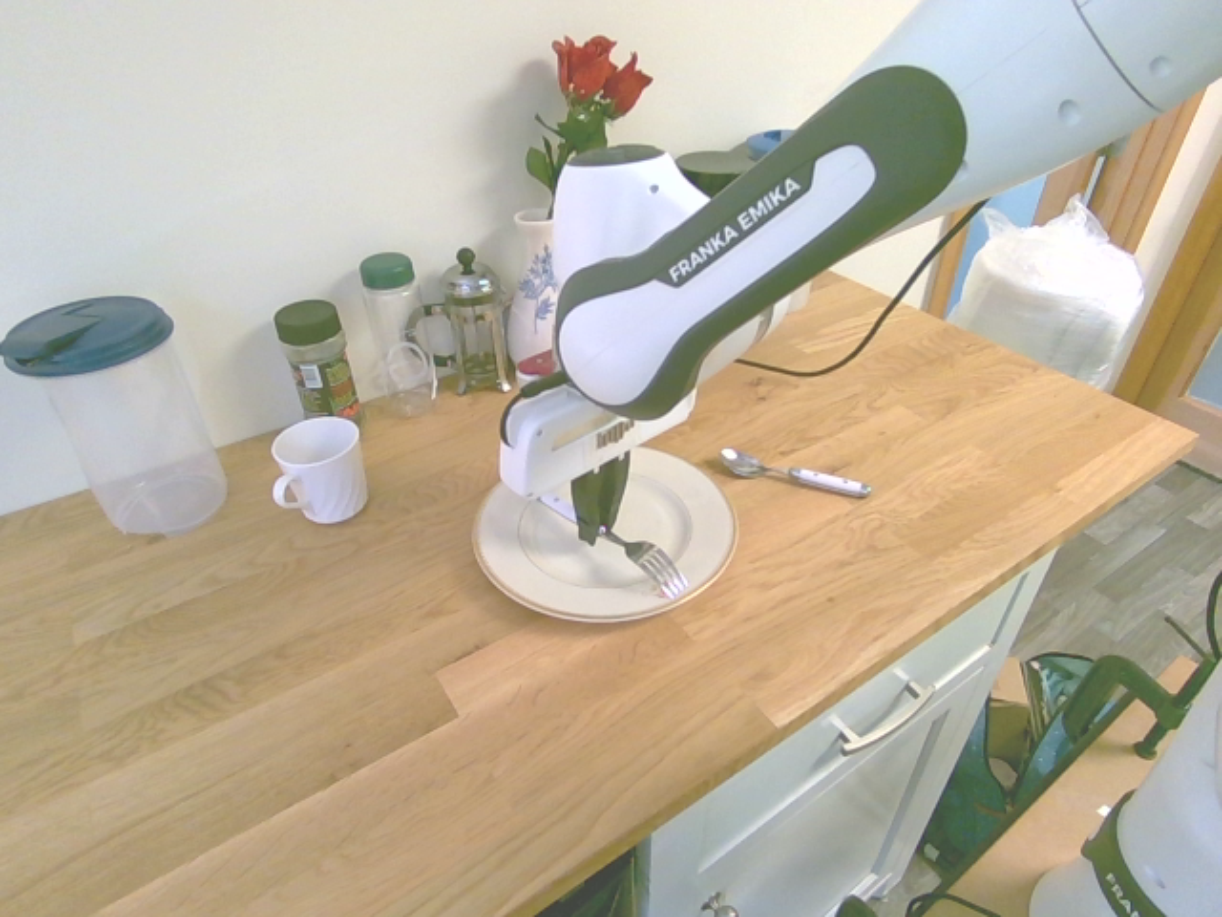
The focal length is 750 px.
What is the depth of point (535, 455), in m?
0.58
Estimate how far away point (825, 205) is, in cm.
34.2
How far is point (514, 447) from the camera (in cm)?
57.6
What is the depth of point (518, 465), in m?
0.58
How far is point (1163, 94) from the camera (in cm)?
30.8
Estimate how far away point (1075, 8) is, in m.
0.29
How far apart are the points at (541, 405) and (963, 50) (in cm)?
35.4
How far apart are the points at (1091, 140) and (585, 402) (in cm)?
36.0
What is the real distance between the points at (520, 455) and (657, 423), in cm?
14.8
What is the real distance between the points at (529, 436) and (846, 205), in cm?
29.7
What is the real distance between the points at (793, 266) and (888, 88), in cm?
8.2
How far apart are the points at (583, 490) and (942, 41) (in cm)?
44.1
